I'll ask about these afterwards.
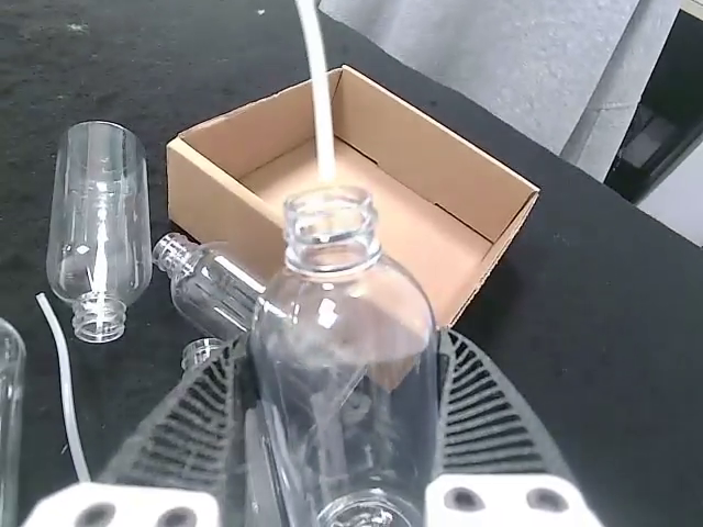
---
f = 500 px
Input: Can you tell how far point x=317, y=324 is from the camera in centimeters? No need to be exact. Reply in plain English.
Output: 11 cm or so.
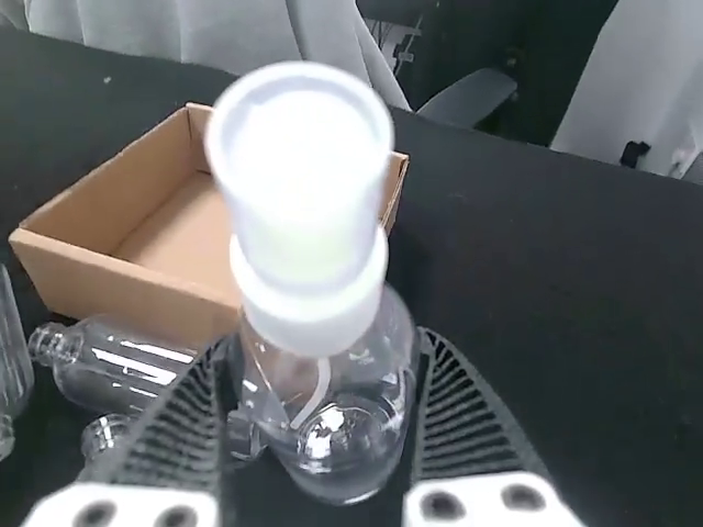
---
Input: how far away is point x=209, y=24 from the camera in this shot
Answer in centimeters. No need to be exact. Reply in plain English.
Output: Depth: 52 cm.
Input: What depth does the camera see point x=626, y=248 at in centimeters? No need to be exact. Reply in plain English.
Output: I'd estimate 32 cm.
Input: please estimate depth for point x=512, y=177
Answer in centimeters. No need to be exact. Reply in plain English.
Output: Roughly 37 cm from the viewpoint.
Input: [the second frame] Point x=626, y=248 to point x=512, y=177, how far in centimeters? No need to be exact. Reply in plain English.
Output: Roughly 9 cm.
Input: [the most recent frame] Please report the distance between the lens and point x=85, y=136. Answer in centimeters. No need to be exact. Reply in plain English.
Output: Approximately 38 cm.
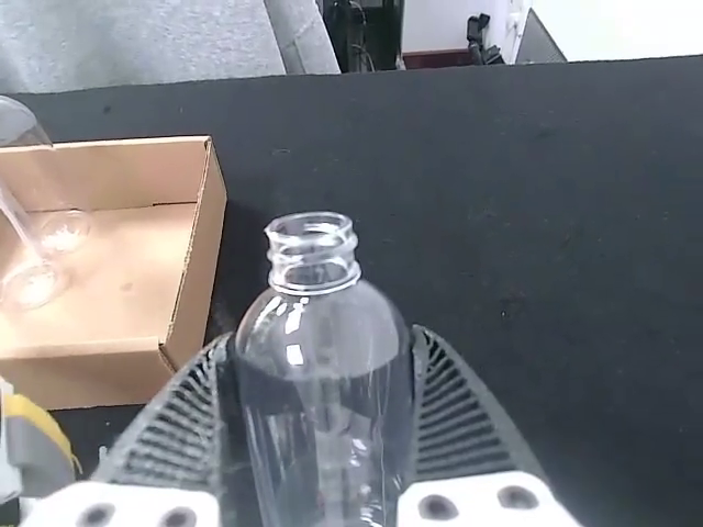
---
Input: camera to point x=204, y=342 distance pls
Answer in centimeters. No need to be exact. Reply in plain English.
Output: That's 26 cm.
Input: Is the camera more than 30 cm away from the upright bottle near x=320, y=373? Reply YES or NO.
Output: NO
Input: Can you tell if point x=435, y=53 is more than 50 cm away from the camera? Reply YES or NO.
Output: YES
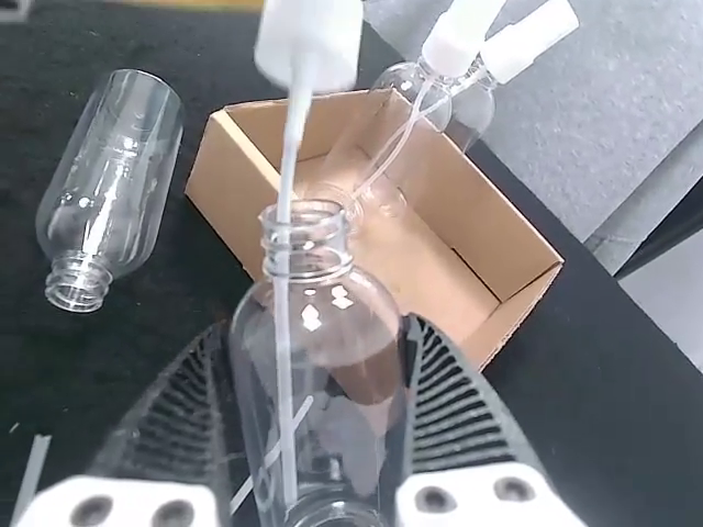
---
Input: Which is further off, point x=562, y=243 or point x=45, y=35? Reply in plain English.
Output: That would be point x=562, y=243.
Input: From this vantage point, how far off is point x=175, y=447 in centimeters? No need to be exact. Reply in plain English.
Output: Approximately 8 cm.
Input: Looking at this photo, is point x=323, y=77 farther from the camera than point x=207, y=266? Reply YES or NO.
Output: NO
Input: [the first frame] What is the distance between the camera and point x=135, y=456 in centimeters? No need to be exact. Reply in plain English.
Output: Estimated at 8 cm.
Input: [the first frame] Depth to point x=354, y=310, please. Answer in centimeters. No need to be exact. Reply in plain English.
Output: The camera is 11 cm from point x=354, y=310.
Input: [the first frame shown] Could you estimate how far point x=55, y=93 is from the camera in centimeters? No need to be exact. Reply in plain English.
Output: 31 cm.
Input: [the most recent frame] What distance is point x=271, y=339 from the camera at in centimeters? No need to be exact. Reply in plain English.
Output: It's roughly 10 cm from the lens.
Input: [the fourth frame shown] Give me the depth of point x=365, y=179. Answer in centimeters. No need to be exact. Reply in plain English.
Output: It's roughly 29 cm from the lens.
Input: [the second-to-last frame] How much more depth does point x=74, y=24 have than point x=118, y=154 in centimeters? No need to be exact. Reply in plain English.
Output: Point x=74, y=24 is 17 cm farther back.
